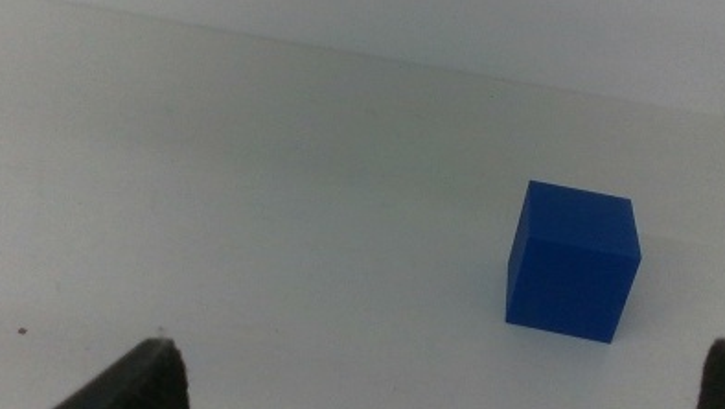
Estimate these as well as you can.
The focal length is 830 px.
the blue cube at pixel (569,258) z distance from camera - 0.356 metres
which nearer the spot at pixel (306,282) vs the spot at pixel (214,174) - the spot at pixel (306,282)
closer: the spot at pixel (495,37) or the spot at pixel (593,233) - the spot at pixel (593,233)
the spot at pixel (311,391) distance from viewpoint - 0.335 metres
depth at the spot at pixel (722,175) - 0.543 metres
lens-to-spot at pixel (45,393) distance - 0.318 metres
